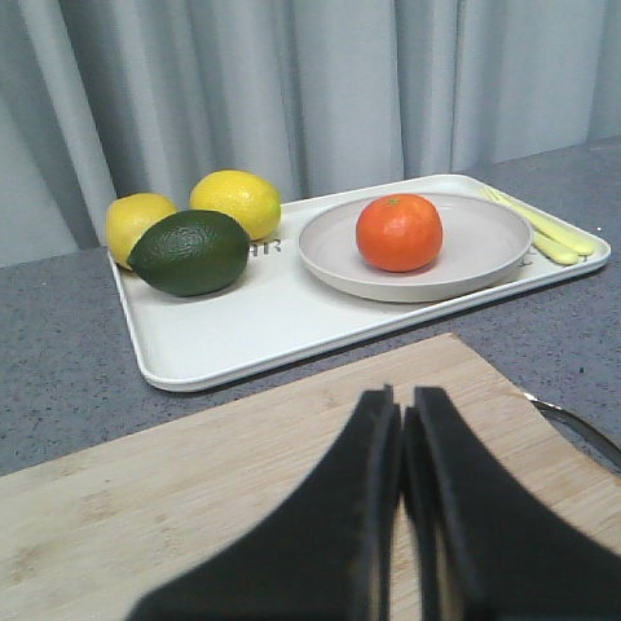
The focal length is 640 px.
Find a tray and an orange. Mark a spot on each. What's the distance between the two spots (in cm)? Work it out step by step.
Tray: at (278, 317), depth: about 45.5 cm
Orange: at (399, 233), depth: about 48.3 cm
Gap in the image plane: about 10.6 cm
Depth gap = 48.3 - 45.5 = 2.8 cm
Total distance = sqrt(gap in the image plane^2 + depth gap^2) = sqrt(10.6^2 + 2.8^2) = 11.0 cm
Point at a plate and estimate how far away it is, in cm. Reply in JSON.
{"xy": [485, 245], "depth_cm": 56.1}
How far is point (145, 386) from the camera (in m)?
0.391
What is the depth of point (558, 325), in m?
0.447
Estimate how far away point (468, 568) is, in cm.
6.3
